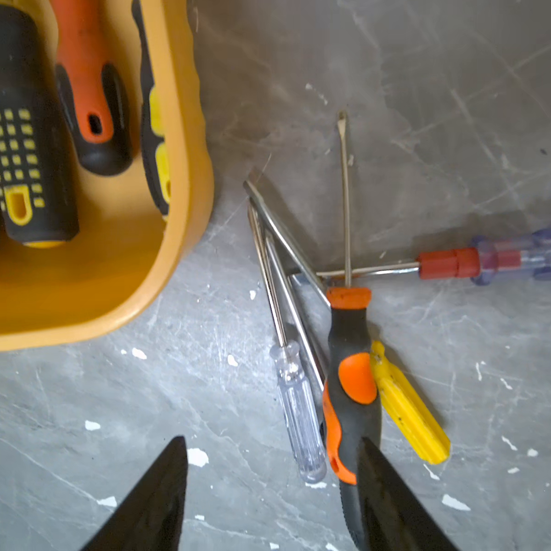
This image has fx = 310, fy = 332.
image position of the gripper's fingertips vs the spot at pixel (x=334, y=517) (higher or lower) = higher
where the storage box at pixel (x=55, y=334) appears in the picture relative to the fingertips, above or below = above
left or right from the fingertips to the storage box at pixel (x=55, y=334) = left
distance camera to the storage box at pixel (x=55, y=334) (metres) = 0.10
